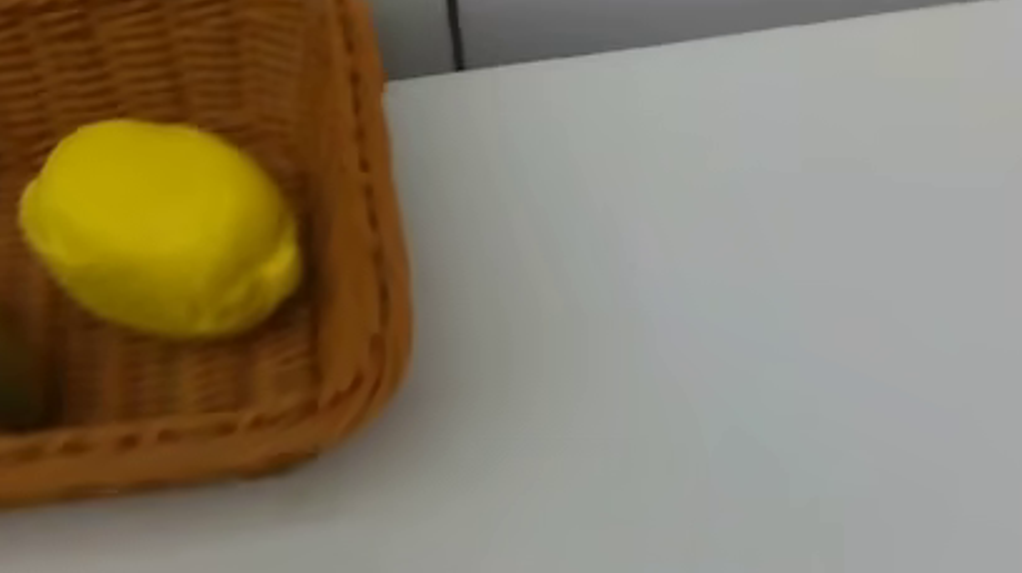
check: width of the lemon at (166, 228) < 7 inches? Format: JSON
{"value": true}

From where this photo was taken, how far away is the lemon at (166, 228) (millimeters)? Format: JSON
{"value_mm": 441}

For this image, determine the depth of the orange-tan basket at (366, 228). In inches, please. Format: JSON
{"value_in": 17.5}

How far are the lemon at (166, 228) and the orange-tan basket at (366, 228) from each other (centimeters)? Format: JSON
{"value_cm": 5.8}

